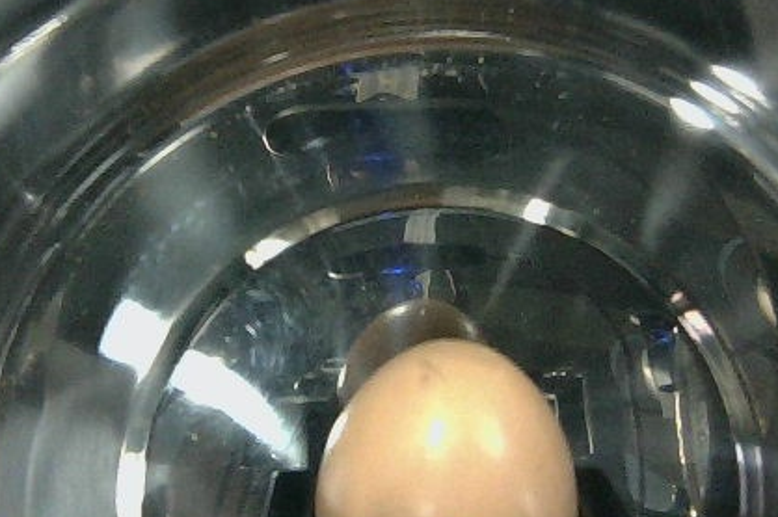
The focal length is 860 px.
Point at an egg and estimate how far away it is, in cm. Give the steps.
Position in the image: (443, 493)
Endpoints: (317, 497), (576, 497)
Span in pixels = 576 - 317 = 259 px
Actual span ≈ 3.9 cm
Distance from the camera = focal length * actual span / span in pixels = 860 * 3.9 / 259 = 12.9 cm
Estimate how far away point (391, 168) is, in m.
0.176
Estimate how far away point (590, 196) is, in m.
0.175
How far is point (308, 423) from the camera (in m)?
0.179
